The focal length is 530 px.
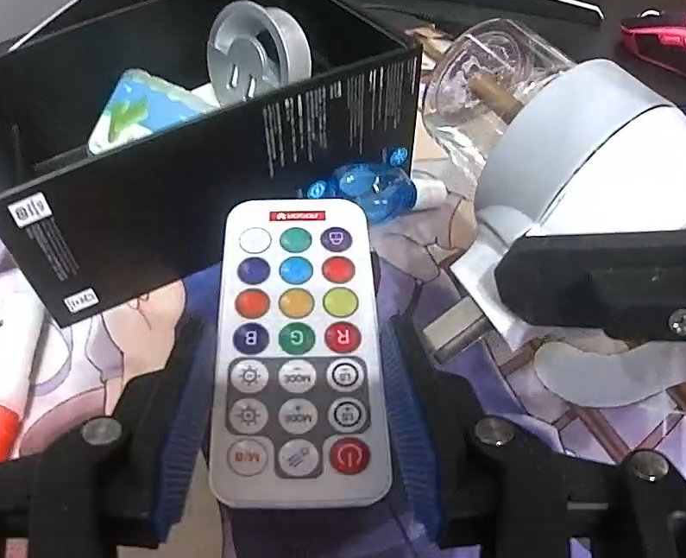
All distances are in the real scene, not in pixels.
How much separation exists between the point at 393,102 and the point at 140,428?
169 mm

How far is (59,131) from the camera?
0.819ft

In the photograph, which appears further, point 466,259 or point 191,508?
point 191,508

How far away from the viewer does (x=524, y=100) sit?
0.383 ft

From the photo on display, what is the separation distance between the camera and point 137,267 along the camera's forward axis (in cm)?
19.7

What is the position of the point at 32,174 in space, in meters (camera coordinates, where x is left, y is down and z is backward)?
(0.163, -0.050, -0.240)

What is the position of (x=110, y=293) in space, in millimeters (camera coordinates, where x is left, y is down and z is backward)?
(93, 8, -199)

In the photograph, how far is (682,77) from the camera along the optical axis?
1.089 feet

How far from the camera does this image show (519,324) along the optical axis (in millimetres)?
108

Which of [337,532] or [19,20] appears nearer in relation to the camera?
[337,532]

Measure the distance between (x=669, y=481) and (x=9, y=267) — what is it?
25.8cm

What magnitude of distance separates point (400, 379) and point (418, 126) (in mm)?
201

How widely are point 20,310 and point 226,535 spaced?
11.4cm

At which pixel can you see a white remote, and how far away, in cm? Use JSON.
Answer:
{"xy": [299, 353], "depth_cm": 12.8}

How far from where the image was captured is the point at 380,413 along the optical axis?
4.80 inches

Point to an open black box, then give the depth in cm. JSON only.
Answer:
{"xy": [200, 155], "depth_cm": 17.5}

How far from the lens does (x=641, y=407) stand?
17.9cm

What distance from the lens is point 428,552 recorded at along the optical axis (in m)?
0.153

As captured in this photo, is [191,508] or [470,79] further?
[191,508]
